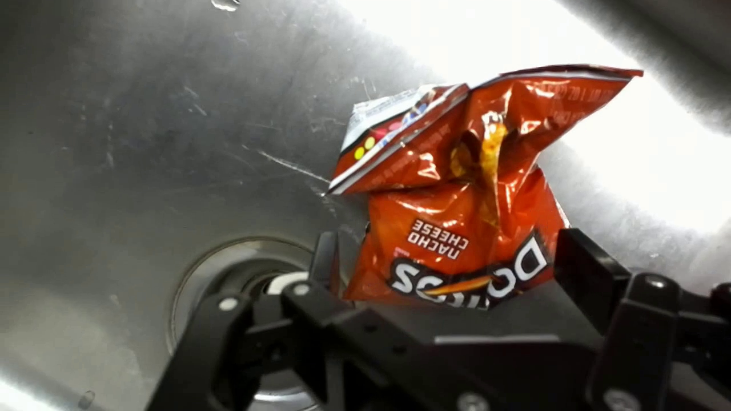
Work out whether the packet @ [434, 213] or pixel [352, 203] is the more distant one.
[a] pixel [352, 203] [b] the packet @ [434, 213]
[a] pixel [352, 203]

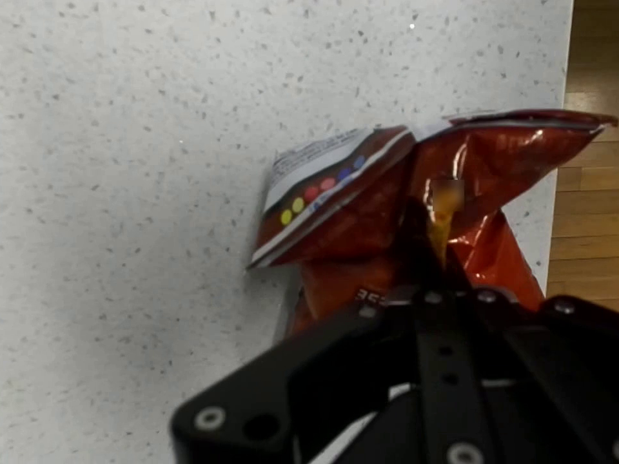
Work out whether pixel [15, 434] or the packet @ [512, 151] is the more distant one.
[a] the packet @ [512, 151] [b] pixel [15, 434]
[b] pixel [15, 434]

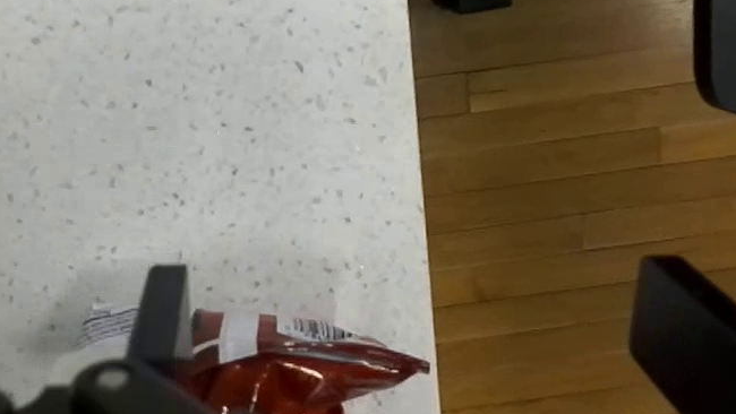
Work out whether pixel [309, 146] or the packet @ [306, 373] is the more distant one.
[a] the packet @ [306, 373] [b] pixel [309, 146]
[b] pixel [309, 146]

